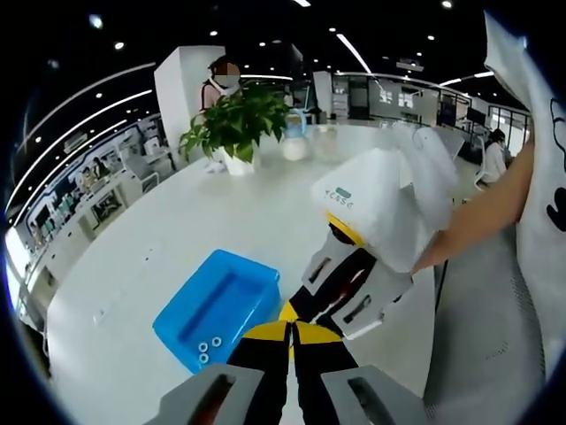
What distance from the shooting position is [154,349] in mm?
197

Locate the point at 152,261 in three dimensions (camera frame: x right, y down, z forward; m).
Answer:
(-0.345, 0.082, 0.361)

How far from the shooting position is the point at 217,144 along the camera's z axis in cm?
52.2

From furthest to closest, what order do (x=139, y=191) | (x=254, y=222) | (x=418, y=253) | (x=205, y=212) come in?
(x=139, y=191) → (x=205, y=212) → (x=254, y=222) → (x=418, y=253)

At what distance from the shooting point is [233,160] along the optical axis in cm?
63.8

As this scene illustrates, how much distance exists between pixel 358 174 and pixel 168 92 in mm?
3497

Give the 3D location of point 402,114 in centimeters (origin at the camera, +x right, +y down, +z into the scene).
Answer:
(326.1, -335.2, 400.6)

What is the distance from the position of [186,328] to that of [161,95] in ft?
11.924

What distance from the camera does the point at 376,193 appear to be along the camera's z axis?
80 millimetres

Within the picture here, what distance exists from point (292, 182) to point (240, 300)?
1.300 ft

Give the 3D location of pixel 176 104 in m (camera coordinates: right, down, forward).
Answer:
(-1.839, -1.965, 2.044)

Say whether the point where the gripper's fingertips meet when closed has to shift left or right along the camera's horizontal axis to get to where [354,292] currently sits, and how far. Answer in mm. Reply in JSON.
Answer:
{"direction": "right", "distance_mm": 45}

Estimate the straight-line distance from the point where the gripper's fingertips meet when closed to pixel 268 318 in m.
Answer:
0.152

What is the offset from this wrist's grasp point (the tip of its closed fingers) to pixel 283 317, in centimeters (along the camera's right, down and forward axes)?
(-1.2, 2.8, 5.2)

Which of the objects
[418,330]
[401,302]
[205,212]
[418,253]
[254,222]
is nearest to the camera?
[418,253]

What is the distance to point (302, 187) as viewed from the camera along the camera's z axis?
0.532 metres

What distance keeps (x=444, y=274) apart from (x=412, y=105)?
19.579 ft

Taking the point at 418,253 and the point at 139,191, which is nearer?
the point at 418,253

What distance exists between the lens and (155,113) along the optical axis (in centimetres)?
295.1

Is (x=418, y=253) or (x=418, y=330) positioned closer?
(x=418, y=253)

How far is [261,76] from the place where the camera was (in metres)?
3.780

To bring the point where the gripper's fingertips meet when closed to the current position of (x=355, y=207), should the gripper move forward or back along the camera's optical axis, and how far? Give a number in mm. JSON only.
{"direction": "back", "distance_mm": 33}

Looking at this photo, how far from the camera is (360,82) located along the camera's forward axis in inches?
154.63

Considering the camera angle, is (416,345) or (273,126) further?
(273,126)

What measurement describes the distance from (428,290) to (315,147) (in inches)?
22.55

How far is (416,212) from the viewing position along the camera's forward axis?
0.077m

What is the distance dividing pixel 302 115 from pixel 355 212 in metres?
0.670
